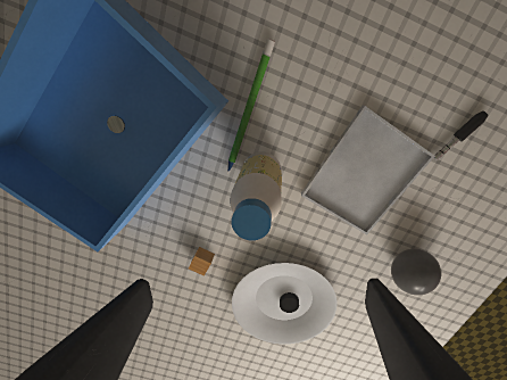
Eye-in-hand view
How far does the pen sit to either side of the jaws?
left 19mm
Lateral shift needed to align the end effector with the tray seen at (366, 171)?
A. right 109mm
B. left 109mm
A
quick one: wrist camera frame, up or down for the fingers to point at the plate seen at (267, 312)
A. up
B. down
B
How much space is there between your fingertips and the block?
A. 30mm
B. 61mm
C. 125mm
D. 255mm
D
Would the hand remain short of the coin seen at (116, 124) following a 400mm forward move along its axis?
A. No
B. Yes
A
